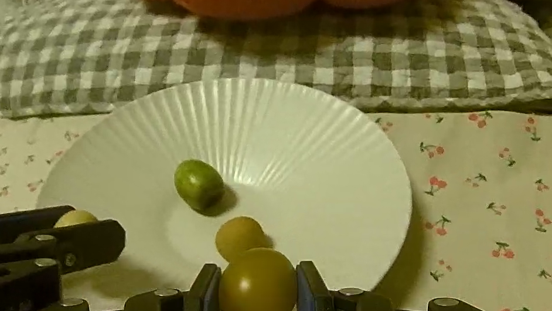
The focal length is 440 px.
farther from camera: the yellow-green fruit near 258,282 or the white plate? Of the yellow-green fruit near 258,282 and the white plate, the one with the larger depth is the white plate.
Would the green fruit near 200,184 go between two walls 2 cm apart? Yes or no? no
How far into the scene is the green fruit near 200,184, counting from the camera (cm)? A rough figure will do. From the viewpoint of this photo, the green fruit near 200,184 is 26 cm away.
